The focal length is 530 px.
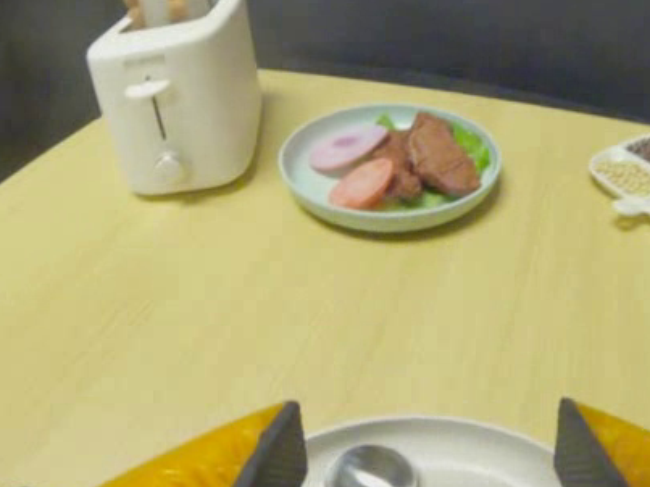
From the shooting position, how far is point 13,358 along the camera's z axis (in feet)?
1.19

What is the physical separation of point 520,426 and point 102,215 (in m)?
0.43

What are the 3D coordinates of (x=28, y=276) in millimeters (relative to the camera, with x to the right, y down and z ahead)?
(-280, 40, 438)

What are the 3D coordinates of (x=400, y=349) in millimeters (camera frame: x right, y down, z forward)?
(47, 80, 338)

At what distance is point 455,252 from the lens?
1.322 ft

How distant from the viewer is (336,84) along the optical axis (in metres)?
0.70

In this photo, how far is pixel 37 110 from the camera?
86.1 cm

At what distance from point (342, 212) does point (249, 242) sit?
0.09 m

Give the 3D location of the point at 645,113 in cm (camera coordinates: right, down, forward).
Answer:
(41.4, -19.4, 58.0)

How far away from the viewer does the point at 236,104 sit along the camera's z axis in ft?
1.60

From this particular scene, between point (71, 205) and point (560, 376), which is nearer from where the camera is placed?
point (560, 376)

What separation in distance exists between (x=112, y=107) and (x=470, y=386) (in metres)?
0.39

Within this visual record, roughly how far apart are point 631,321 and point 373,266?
197mm

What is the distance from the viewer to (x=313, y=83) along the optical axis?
2.323 ft

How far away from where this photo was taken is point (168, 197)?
1.676ft

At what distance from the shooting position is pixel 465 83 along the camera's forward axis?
0.69 m

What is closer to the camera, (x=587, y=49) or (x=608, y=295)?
(x=608, y=295)

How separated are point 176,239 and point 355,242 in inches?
6.27

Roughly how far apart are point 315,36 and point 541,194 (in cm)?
47.9

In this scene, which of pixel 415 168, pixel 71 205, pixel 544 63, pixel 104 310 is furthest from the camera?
pixel 544 63

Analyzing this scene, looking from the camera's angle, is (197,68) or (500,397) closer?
(500,397)

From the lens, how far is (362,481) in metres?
0.25

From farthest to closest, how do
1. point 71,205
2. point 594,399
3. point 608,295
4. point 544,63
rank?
point 544,63, point 71,205, point 608,295, point 594,399
